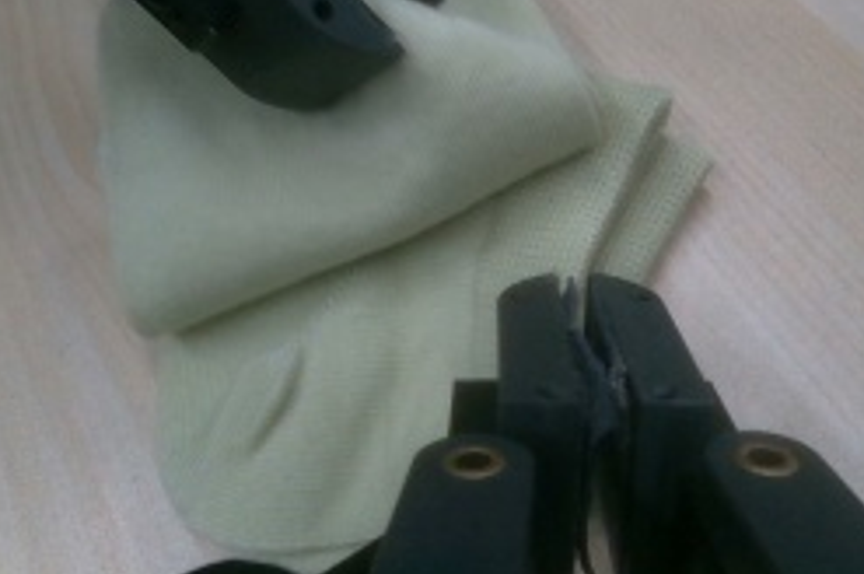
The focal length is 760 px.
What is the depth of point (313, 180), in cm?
12.2
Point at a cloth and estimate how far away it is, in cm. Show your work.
Position in the image: (316, 348)
Endpoints: (126, 303), (682, 211)
Span in pixels = √((682 − 126)² + (303 − 211)²) = 564 px
Real span ≈ 9.6 cm
Distance = focal length × real span ÷ span in pixels = 760 × 9.6 ÷ 564 = 12.9 cm
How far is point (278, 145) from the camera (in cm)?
12.5
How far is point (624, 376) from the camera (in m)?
0.08
